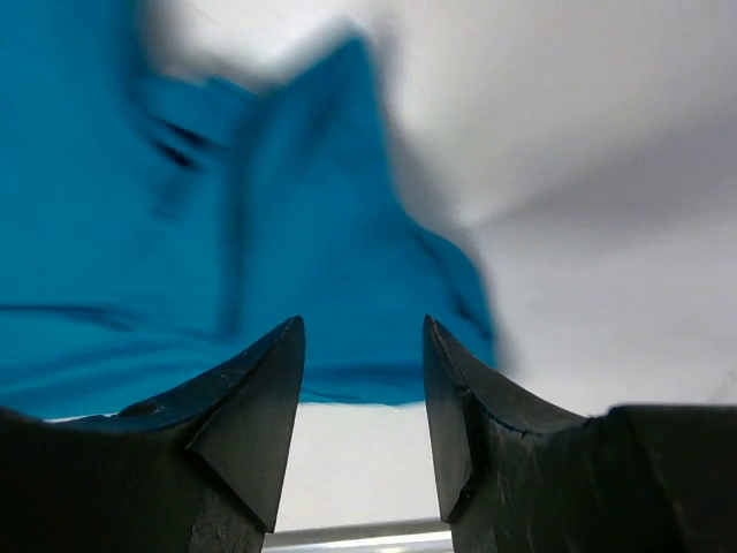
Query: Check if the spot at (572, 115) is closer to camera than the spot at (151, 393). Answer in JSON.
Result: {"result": true}
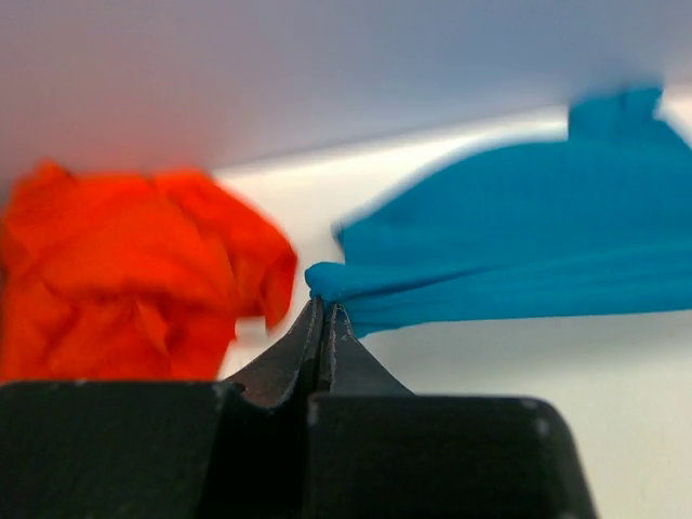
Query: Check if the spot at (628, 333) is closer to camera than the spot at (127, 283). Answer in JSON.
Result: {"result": false}
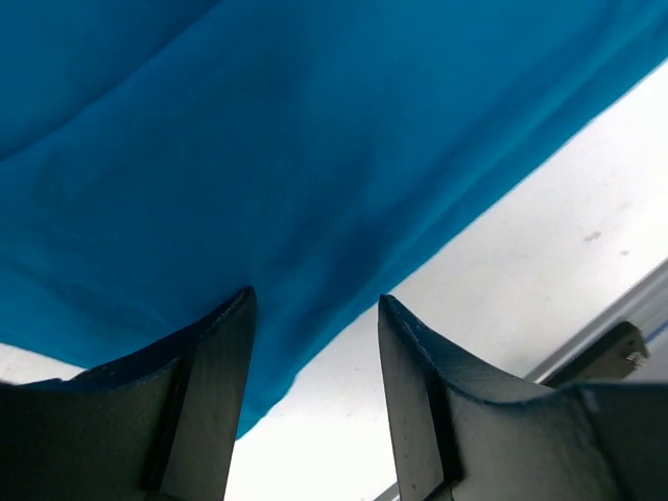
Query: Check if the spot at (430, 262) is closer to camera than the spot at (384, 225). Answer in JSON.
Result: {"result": false}
